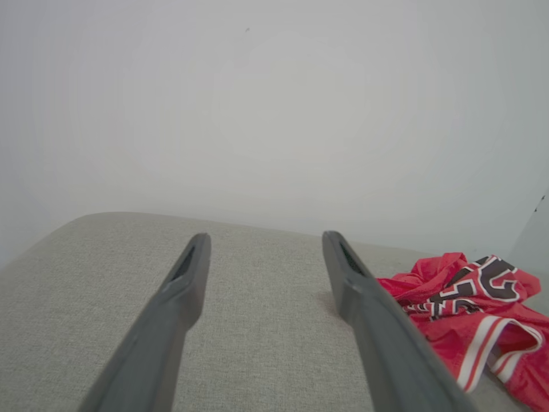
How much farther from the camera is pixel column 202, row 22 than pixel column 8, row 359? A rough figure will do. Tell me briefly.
About 267 millimetres further away.
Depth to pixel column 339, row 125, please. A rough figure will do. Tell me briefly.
It's about 588 millimetres away.
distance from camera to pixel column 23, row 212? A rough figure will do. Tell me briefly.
The depth is 626 millimetres.
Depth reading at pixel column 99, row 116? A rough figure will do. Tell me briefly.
The depth is 545 millimetres.
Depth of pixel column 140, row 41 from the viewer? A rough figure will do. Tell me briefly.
Pixel column 140, row 41 sits about 497 millimetres away.
